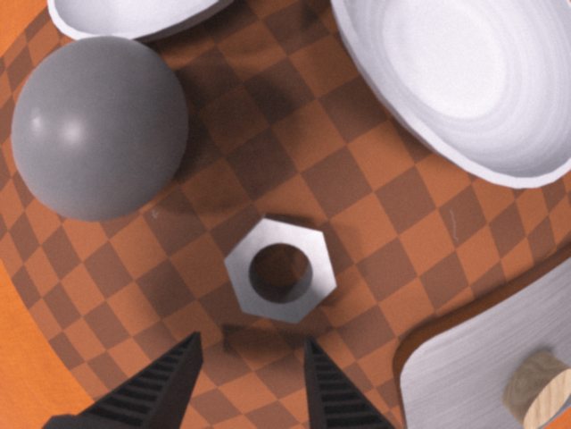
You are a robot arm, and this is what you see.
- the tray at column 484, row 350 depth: 11.3 centimeters
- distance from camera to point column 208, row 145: 10.5 centimeters
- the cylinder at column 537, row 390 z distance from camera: 9.4 centimeters
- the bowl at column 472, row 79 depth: 9.8 centimeters
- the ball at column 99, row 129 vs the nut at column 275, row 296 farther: The nut
